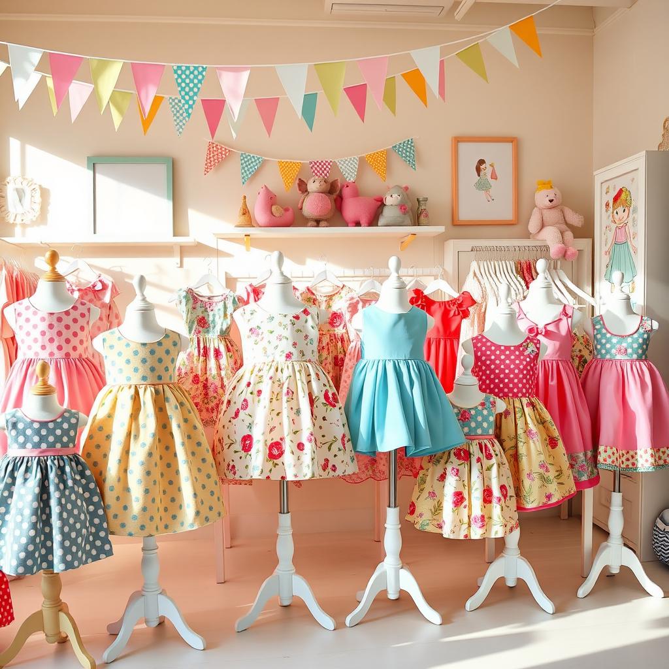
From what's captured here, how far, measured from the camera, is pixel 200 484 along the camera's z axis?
81.5 inches

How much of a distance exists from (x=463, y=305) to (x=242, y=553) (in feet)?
5.31

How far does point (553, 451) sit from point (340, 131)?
7.03ft

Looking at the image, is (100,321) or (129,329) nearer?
(129,329)

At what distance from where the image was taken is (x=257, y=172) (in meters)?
3.62

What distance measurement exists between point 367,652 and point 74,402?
1407 millimetres

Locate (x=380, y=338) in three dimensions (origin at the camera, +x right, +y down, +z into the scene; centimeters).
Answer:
(16, 2, 229)

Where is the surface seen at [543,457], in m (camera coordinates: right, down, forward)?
(0.78, 0.46, 2.40)

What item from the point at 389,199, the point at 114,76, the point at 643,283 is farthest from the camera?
the point at 389,199

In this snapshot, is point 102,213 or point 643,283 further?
point 102,213

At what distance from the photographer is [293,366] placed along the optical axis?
2262mm

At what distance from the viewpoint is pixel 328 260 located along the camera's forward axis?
12.0 ft

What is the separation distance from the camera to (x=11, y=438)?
197 cm

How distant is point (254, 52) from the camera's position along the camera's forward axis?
3.59m

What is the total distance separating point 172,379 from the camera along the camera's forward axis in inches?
85.9

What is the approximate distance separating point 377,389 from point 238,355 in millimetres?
958

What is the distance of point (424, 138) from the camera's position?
3.71 m

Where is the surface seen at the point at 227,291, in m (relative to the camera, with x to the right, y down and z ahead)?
(-0.49, -0.20, 2.98)

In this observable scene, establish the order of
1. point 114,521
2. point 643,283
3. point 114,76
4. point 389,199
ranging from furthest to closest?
point 389,199 > point 643,283 > point 114,76 > point 114,521

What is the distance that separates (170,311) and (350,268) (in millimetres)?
1026

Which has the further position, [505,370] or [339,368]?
[339,368]

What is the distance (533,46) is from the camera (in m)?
2.50

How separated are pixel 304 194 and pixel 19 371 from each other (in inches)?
69.5
